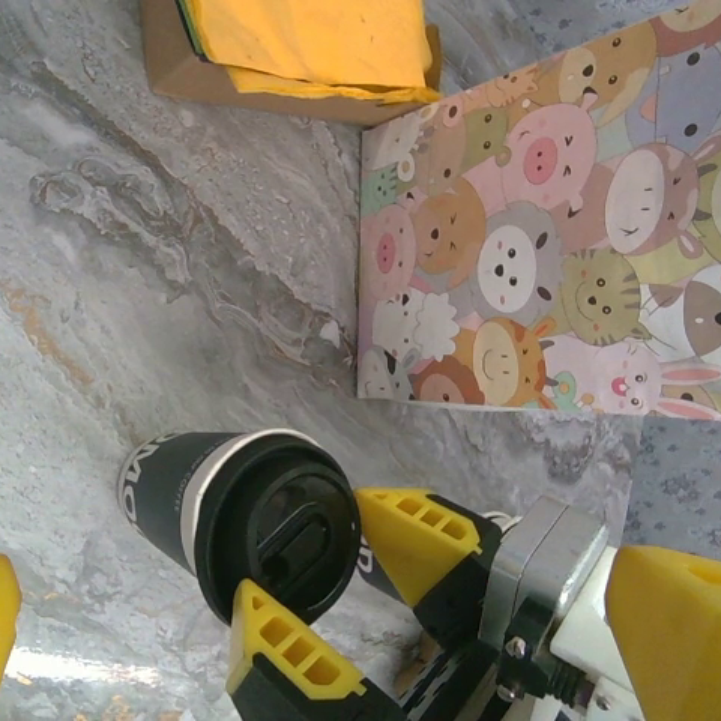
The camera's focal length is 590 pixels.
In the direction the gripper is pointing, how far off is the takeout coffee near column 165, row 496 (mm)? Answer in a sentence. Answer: The gripper's remaining advance to be level with the takeout coffee near column 165, row 496 is 153 mm.
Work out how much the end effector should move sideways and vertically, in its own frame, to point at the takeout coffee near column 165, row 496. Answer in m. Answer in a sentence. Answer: Aligning the claw with the takeout coffee near column 165, row 496 in the tool frame takes 0.066 m left and 0.105 m down.
